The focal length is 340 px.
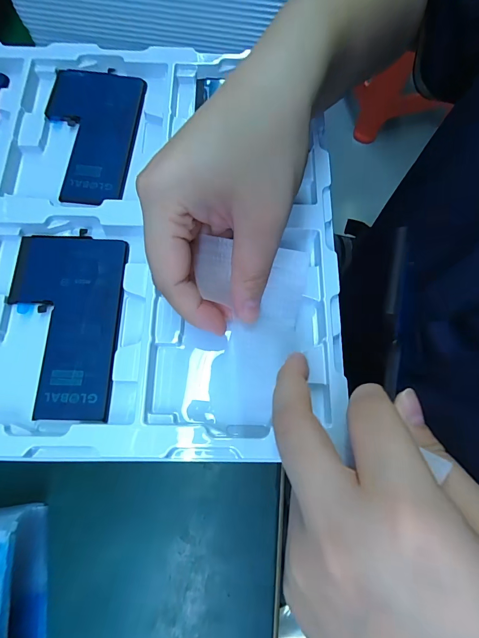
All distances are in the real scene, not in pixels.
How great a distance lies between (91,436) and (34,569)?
188 mm

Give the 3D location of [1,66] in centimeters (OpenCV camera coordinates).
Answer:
(-17.6, -18.7, 25.4)

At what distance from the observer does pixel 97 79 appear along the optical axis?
257 mm

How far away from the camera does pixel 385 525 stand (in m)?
0.100

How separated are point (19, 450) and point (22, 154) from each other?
19.2 centimetres

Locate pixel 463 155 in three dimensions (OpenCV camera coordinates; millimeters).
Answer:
(127, -93, 195)

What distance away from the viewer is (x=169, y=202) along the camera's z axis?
146 millimetres

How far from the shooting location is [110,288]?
206mm

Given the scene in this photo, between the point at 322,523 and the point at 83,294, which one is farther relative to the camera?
the point at 83,294

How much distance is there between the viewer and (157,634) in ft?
0.866

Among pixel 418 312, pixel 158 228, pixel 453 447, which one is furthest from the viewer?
pixel 418 312

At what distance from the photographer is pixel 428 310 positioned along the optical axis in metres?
0.210

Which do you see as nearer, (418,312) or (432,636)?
(432,636)

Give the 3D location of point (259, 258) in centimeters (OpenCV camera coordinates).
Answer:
(0.9, -2.9, 16.6)

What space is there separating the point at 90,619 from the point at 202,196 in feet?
1.073

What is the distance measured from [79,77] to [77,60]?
0.010 m

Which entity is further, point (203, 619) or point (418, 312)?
point (203, 619)

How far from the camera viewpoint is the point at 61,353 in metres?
0.195

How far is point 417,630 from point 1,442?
187 mm

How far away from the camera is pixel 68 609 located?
27.1cm

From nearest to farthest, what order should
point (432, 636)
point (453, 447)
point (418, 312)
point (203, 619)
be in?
1. point (432, 636)
2. point (453, 447)
3. point (418, 312)
4. point (203, 619)

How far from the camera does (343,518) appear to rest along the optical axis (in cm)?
10.8

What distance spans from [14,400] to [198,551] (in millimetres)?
195
